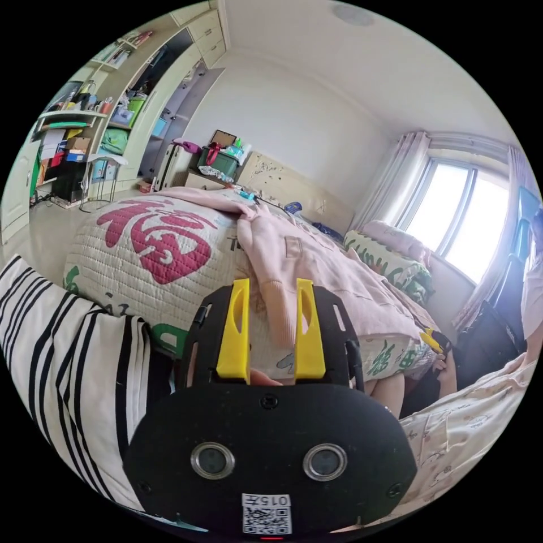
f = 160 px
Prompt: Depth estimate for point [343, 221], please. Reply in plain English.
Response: Point [343, 221] has a depth from the camera of 359.8 centimeters.

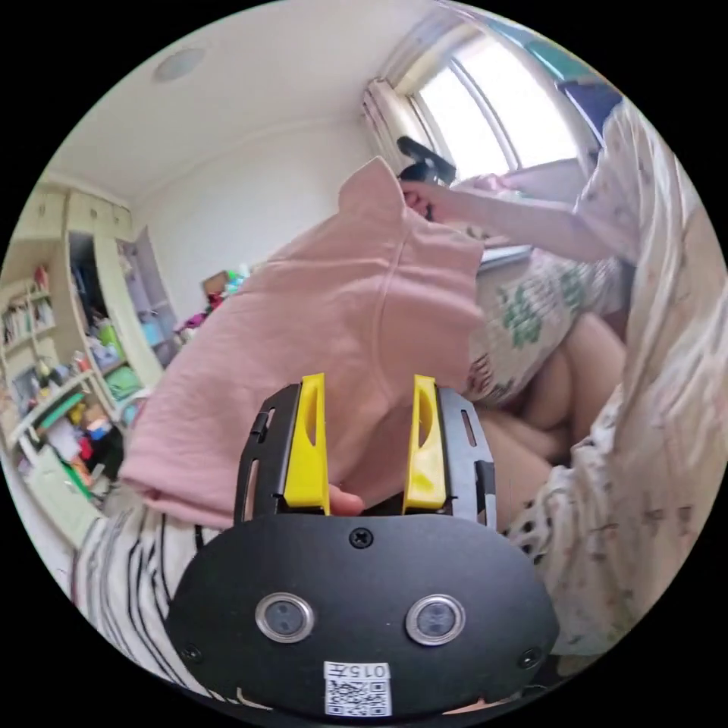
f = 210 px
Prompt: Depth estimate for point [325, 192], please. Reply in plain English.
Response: Point [325, 192] has a depth from the camera of 280.7 centimeters.

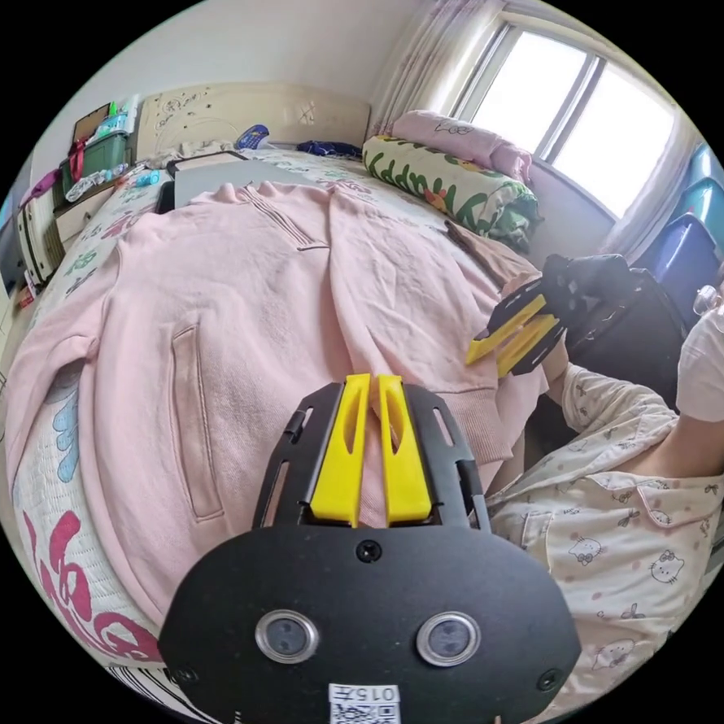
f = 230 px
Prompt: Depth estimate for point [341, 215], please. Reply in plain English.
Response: Point [341, 215] has a depth from the camera of 59.3 centimeters.

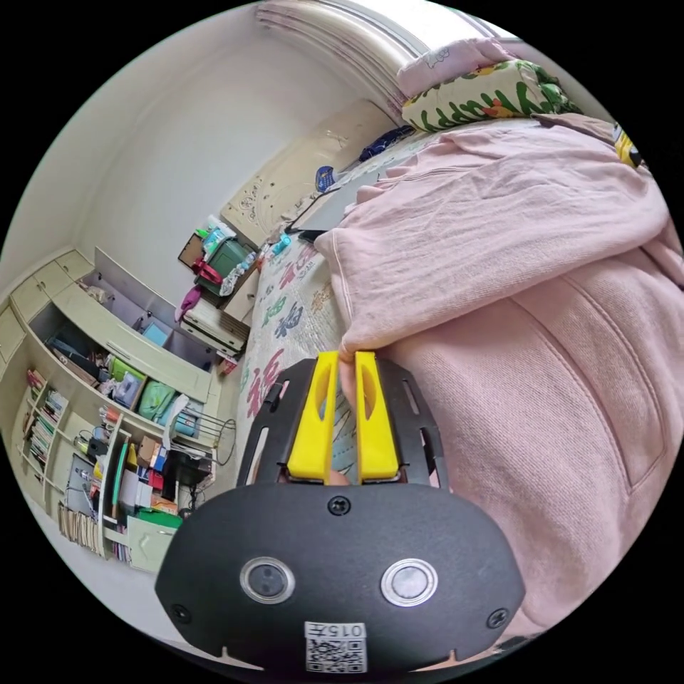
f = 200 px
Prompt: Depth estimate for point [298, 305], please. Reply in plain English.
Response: Point [298, 305] has a depth from the camera of 51.3 centimeters.

